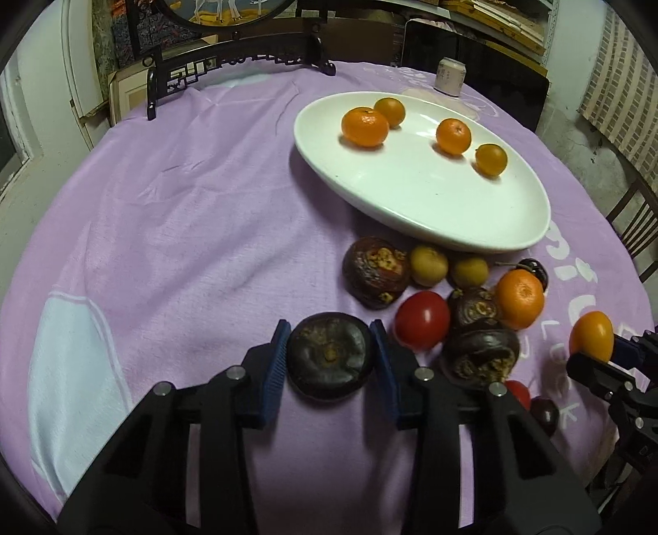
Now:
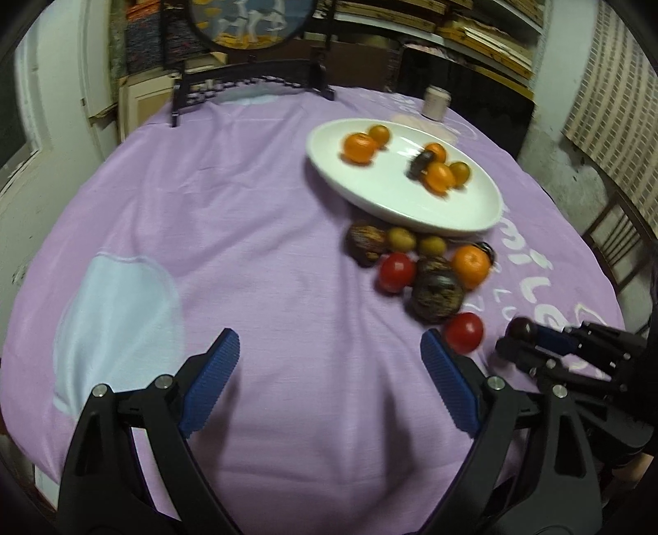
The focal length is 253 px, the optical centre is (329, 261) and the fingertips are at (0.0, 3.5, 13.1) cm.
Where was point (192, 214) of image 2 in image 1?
[145, 236]
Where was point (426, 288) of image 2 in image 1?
[466, 356]
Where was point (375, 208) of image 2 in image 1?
[390, 218]
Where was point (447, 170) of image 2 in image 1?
[477, 156]
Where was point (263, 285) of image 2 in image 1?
[227, 346]
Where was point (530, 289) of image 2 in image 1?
[577, 313]
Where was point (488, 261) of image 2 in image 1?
[542, 291]
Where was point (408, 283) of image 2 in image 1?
[439, 339]
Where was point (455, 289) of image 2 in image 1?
[509, 356]
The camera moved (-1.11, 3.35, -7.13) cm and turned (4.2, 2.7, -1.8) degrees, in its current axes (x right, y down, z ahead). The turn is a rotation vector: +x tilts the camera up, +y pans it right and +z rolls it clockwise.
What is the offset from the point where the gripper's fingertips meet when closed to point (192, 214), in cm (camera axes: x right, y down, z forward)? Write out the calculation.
Same point in image 1: (145, 236)
Lens distortion: too large to triangulate
Estimated depth ≈ 22.0 cm
Right of the camera ≈ -13.4 cm
Down from the camera ≈ -4.6 cm
From the fingertips = (right, down, depth) - fingertips = (-13.4, -4.6, 22.0) - (0.0, 3.5, 13.1) = (-13.4, -8.1, 8.9) cm
Is that point where the fingertips would close? no
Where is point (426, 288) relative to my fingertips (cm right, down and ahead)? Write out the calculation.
Same point in image 1: (466, 356)
Lens distortion: too large to triangulate
Estimated depth ≈ 16.9 cm
Right of the camera ≈ 6.8 cm
Down from the camera ≈ 1.9 cm
From the fingertips = (right, down, depth) - fingertips = (6.8, 1.9, 16.9) - (0.0, 3.5, 13.1) = (6.8, -1.6, 3.8) cm
Is that point where the fingertips would close? no
